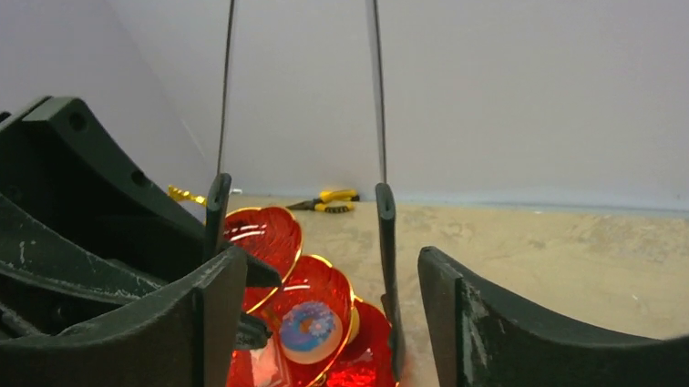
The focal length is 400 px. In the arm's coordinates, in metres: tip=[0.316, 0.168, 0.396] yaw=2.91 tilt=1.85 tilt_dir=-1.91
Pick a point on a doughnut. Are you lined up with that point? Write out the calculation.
Doughnut: at (311, 325)
Where the gripper would land if lowered vertically: below the image
Offset right in the image ≈ -0.101 m
Offset up in the image ≈ 0.158 m
Image right, in the arm's axes = (cos(yaw), sin(yaw)) = (cos(2.91), sin(2.91)) = (-0.973, 0.230)
Image up, in the arm's axes = (-sin(yaw), cos(yaw)) = (-0.230, -0.973)
Move = offset right × image right + offset up × image up = -0.101 × (-0.973, 0.230) + 0.158 × (-0.230, -0.973) = (0.062, -0.177) m
Target = tip + move = (0.316, 0.168) + (0.062, -0.177) = (0.378, -0.009) m
Length of the move = √(0.062² + (-0.177)²) = 0.188 m
Lined up (within 0.02 m)? 0.188 ≥ 0.02, so no
